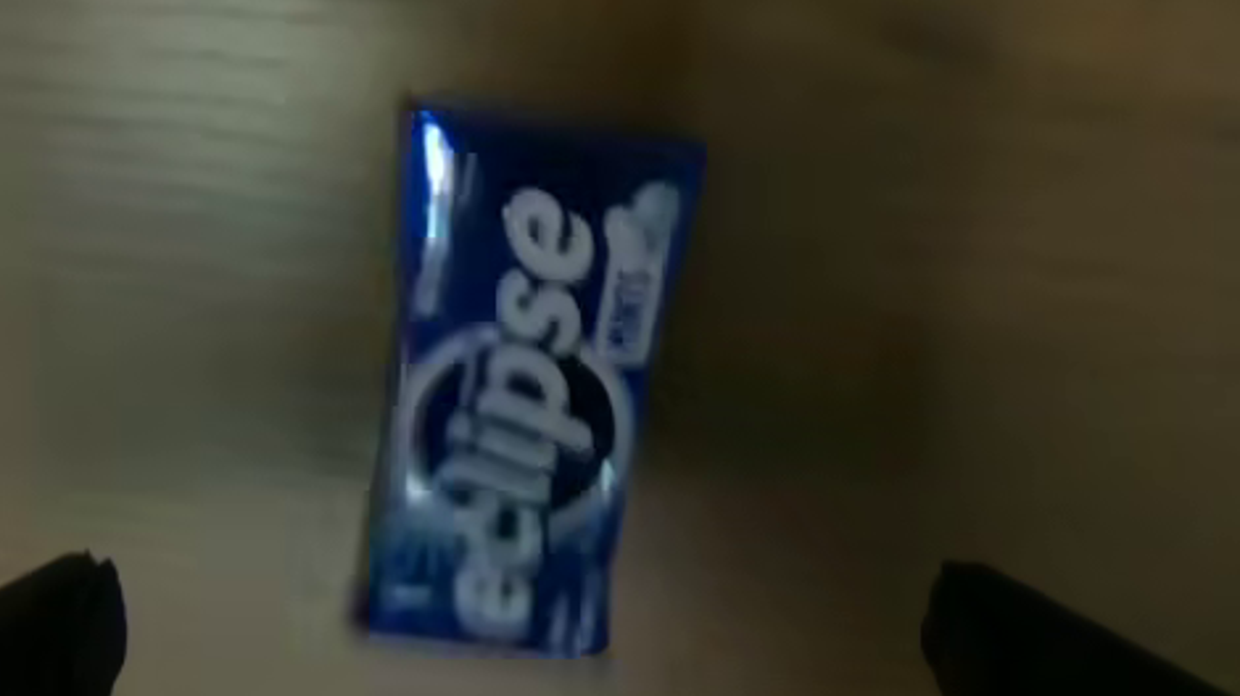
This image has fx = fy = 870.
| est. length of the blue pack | 2.6 inches |
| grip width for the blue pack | 1.2 inches |
